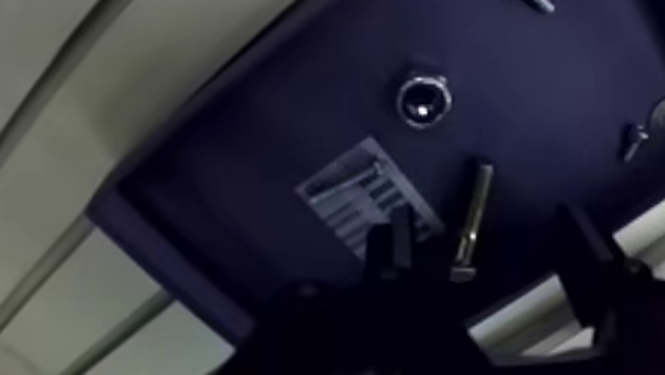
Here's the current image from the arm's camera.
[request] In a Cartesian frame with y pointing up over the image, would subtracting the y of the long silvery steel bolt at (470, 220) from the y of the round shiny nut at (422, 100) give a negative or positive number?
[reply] positive
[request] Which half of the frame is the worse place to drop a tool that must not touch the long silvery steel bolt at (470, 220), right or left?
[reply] right
